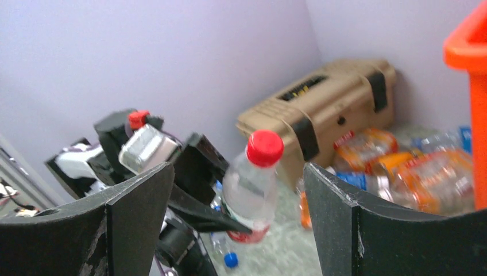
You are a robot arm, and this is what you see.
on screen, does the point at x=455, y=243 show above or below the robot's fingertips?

below

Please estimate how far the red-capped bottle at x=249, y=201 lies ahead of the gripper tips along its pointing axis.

~3.3 cm

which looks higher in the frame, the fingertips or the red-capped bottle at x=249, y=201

the fingertips

